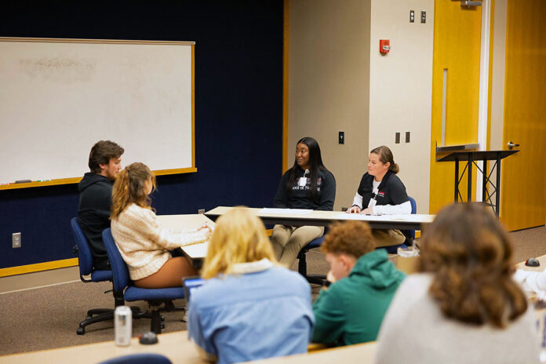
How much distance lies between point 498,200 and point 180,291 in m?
3.58

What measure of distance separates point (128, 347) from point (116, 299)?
1.80 metres

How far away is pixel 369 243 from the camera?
2.53 m

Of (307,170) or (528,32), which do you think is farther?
(528,32)

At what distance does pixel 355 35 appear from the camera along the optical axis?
21.1ft

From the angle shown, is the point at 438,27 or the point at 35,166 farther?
the point at 438,27

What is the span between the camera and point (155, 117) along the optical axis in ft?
20.2

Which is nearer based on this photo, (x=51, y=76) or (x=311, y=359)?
(x=311, y=359)

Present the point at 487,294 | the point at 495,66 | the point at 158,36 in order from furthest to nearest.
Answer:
1. the point at 495,66
2. the point at 158,36
3. the point at 487,294

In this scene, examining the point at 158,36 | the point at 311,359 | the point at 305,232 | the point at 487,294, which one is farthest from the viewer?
the point at 158,36

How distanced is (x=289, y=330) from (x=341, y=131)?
15.0 ft

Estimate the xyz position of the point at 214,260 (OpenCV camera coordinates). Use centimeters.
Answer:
(-21, 28, 232)

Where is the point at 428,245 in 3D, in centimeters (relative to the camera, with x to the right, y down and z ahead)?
(35, 14, 149)

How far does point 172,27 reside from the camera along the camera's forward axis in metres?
6.25

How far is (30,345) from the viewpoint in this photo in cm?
427

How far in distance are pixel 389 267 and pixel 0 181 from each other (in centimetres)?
384

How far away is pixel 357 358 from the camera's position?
2.25 meters

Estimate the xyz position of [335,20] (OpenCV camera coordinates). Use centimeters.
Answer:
(63, -163, 662)

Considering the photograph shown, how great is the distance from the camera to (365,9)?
629 centimetres

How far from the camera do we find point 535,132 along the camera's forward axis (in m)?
7.76

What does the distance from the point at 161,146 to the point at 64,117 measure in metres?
0.98

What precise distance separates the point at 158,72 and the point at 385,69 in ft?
7.19

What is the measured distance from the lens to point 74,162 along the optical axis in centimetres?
563
